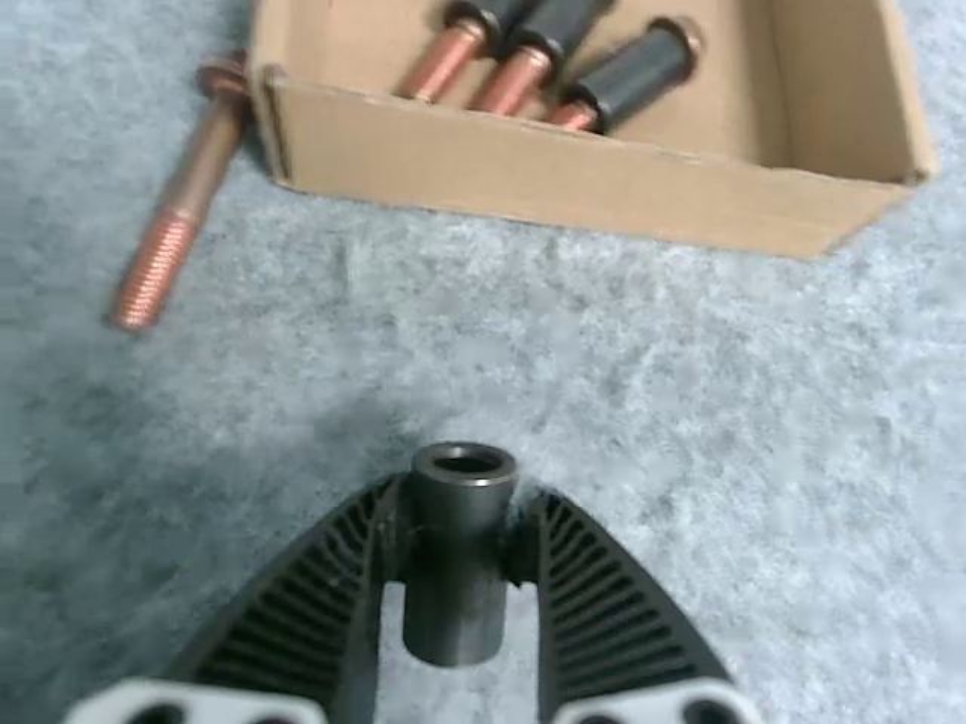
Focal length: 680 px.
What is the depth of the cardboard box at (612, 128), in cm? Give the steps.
Physical span ≈ 16.0 cm
Edges: (260, 128), (926, 128)
Span in the image = 926 - 260 = 666 px
Distance = focal length · physical span / span in the image = 680 · 16.0 / 666 = 16.3 cm
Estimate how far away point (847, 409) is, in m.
0.179
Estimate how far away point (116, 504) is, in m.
0.138
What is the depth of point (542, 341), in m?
0.169
